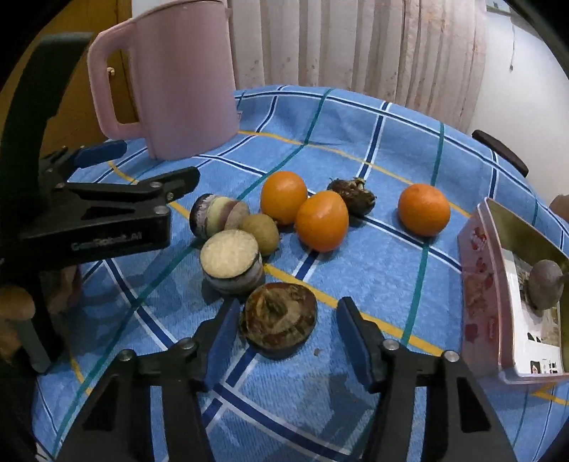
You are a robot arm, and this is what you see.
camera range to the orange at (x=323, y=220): 13.2 cm
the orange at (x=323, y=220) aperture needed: 3.4 cm
